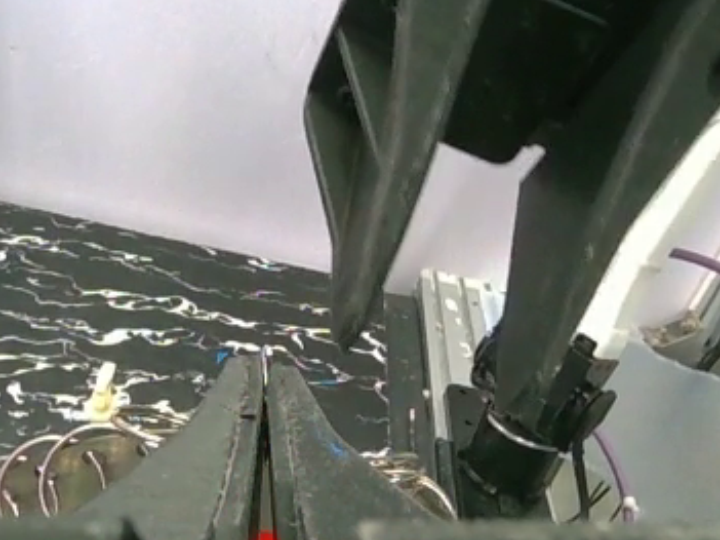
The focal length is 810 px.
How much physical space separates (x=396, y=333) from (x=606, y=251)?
610 mm

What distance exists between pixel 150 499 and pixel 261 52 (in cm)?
70.3

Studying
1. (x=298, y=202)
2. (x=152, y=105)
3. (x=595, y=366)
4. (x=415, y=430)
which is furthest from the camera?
(x=298, y=202)

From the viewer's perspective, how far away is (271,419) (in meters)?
0.11

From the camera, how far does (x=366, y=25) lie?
19.3 cm

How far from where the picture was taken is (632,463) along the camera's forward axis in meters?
0.69

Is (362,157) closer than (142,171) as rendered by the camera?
Yes

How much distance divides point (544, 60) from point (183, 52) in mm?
601

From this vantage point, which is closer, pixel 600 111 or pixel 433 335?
pixel 600 111

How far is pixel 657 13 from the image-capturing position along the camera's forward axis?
0.18 m

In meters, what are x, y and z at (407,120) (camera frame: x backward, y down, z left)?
(-0.160, -0.029, -0.009)

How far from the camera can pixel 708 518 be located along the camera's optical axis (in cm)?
66.0

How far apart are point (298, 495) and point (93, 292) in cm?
65.5

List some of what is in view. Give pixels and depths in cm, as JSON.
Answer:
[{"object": "cream key", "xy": [107, 395], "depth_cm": 58.2}]

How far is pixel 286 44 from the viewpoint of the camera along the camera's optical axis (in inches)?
29.13

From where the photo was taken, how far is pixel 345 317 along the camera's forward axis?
0.538 ft

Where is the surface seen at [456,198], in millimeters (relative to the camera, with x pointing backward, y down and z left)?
(-832, -73, -96)

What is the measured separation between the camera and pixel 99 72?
2.462 ft
